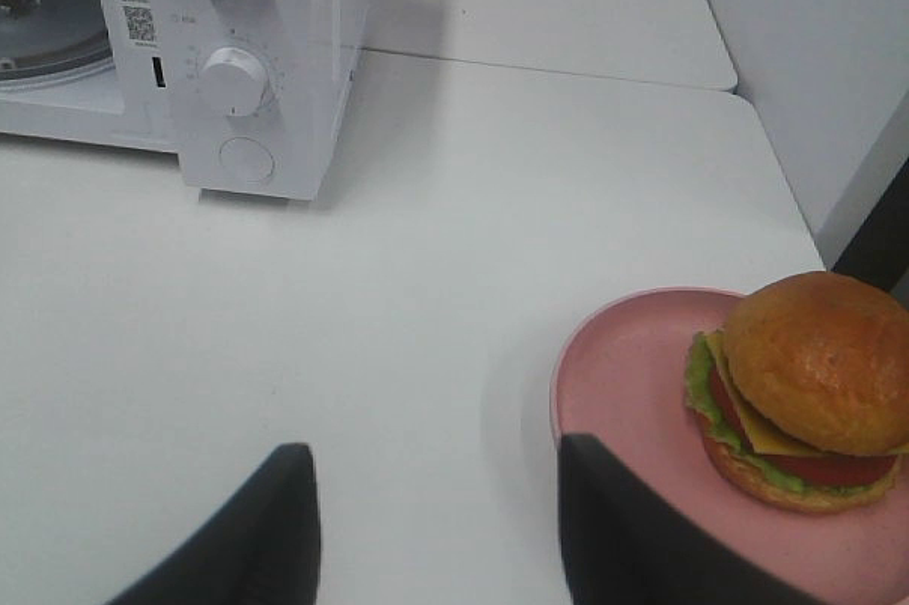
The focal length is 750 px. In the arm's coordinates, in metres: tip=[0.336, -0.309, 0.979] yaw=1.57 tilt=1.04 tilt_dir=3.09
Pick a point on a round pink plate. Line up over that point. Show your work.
Round pink plate: pixel (623, 384)
Spot straight below the gripper: below the picture
Offset right in the picture ≈ 0.146 m
Offset up in the picture ≈ 0.183 m
Picture right, in the arm's axes = (cos(yaw), sin(yaw)) = (cos(1.57), sin(1.57)) = (0.001, 1.000)
Picture up, in the arm's axes = (-sin(yaw), cos(yaw)) = (-1.000, 0.001)
Move = offset right × picture right + offset up × picture up = 0.146 × (0.001, 1.000) + 0.183 × (-1.000, 0.001) = (-0.183, 0.146) m
Goal = tip + move = (0.336, -0.309) + (-0.183, 0.146) = (0.153, -0.163) m
Length of the move = √((-0.183)² + 0.146²) = 0.234 m
Lined up before moving (within 0.02 m)? 0.234 ≥ 0.02, so no
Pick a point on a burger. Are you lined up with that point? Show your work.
Burger: pixel (811, 384)
Spot straight below the gripper: below the picture
Offset right in the picture ≈ 0.202 m
Offset up in the picture ≈ 0.137 m
Picture right, in the arm's axes = (cos(yaw), sin(yaw)) = (cos(1.57), sin(1.57)) = (0.001, 1.000)
Picture up, in the arm's axes = (-sin(yaw), cos(yaw)) = (-1.000, 0.001)
Move = offset right × picture right + offset up × picture up = 0.202 × (0.001, 1.000) + 0.137 × (-1.000, 0.001) = (-0.137, 0.202) m
Goal = tip + move = (0.336, -0.309) + (-0.137, 0.202) = (0.199, -0.107) m
Length of the move = √((-0.137)² + 0.202²) = 0.244 m
Lined up (within 0.02 m)? 0.244 ≥ 0.02, so no
